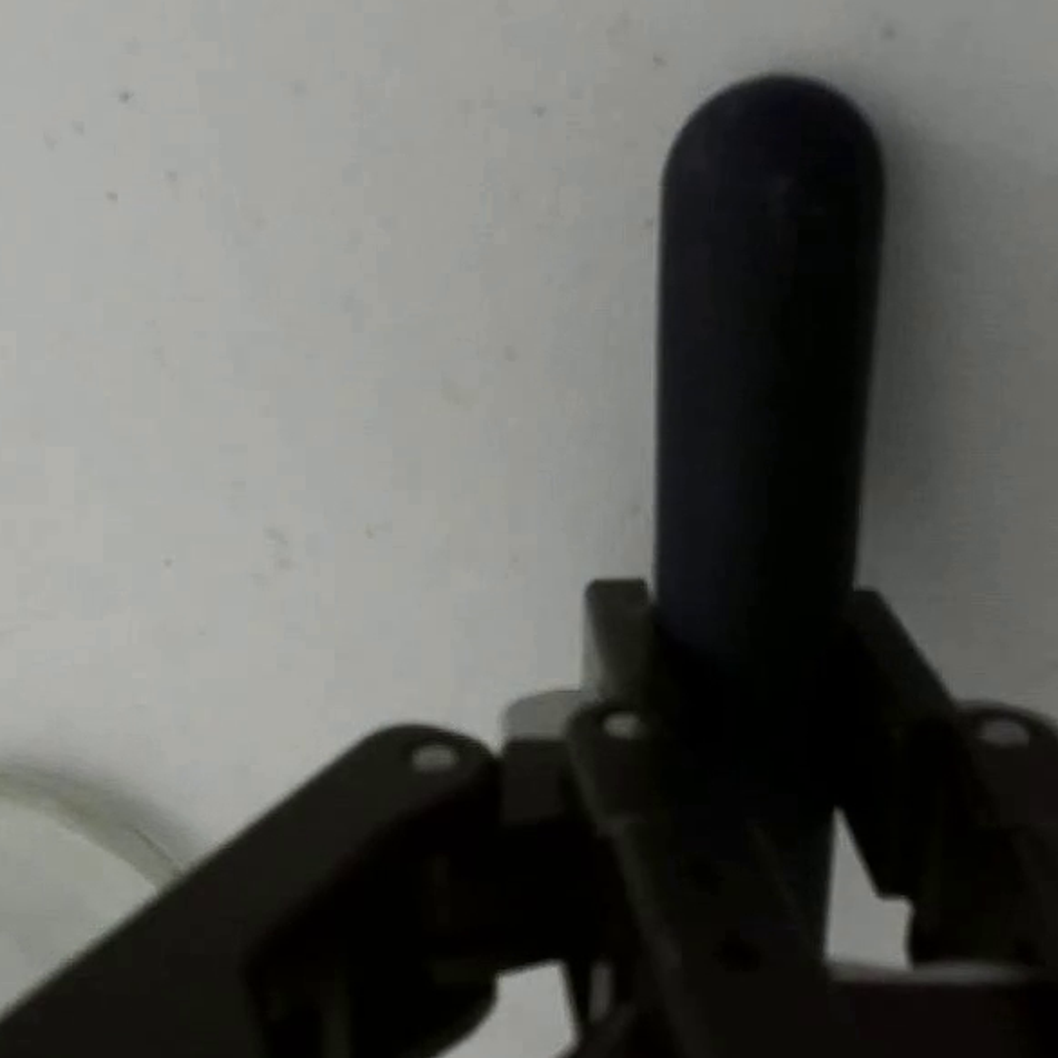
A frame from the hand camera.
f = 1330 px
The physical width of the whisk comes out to 0.9 inches.
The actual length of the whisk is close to 2.6 inches.
